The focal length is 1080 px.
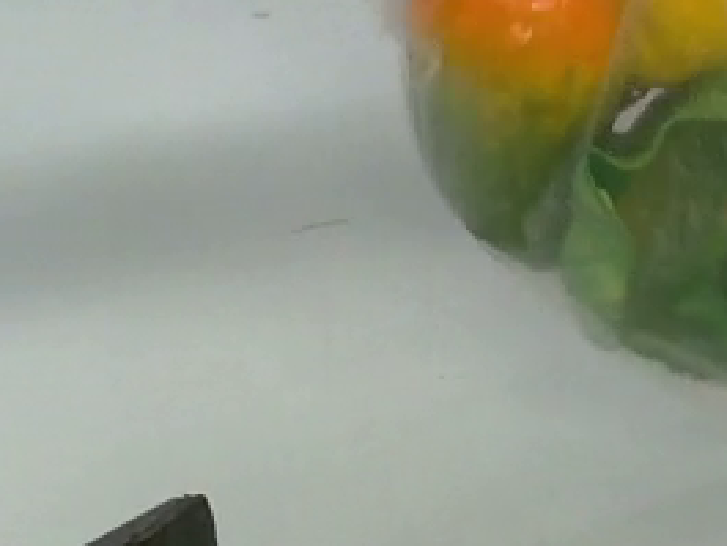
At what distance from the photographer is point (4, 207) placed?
20.07 inches

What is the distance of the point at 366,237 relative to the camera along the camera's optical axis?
522 millimetres

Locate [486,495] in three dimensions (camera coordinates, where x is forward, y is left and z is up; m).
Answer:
(0.450, -0.052, -0.094)

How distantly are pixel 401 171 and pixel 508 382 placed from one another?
0.414 ft

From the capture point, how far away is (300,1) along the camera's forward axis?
1.996 feet

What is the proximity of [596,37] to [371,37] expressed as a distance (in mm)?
331

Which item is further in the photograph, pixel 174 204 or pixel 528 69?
pixel 174 204

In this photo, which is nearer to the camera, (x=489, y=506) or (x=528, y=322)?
(x=489, y=506)

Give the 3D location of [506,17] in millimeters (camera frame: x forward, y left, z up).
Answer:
(282, -37, 65)

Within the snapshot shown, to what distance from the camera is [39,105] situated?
54.5cm

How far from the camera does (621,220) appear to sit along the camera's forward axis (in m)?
0.295

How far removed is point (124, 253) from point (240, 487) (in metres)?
0.124

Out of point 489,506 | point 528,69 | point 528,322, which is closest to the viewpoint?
point 528,69

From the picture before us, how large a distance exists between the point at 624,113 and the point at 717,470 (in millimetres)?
243

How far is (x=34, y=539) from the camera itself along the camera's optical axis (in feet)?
1.385

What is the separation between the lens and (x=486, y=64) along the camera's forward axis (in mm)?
288

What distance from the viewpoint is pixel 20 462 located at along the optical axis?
0.440 metres

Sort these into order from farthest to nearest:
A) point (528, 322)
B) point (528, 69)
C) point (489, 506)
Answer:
point (528, 322) > point (489, 506) > point (528, 69)

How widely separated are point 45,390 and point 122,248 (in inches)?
3.04

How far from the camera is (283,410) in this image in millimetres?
464

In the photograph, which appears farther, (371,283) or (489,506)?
(371,283)

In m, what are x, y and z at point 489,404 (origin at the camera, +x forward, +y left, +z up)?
(0.476, -0.056, -0.058)

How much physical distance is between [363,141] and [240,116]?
0.061 m
